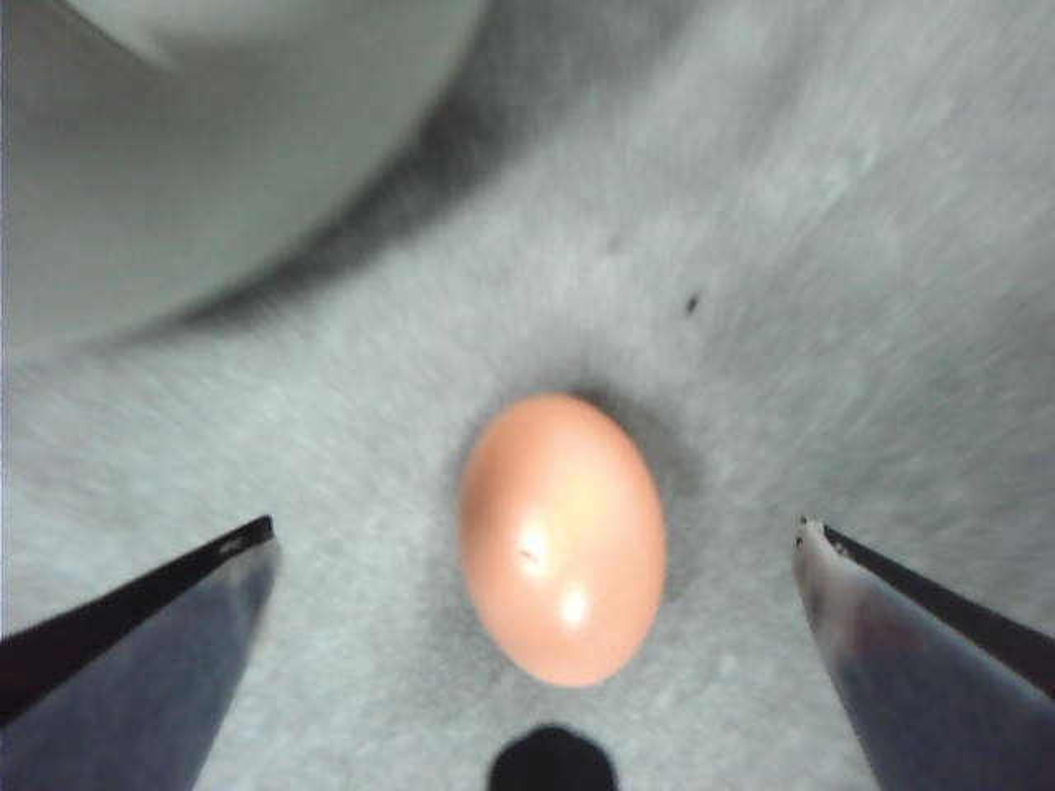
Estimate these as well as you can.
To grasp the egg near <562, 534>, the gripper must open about 4.4 centimeters.
